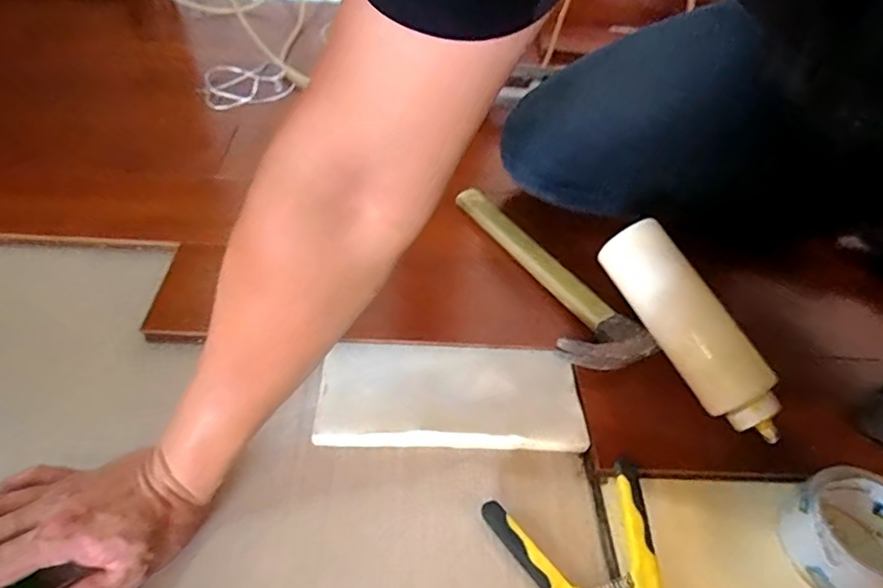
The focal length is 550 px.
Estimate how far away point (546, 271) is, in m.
0.55
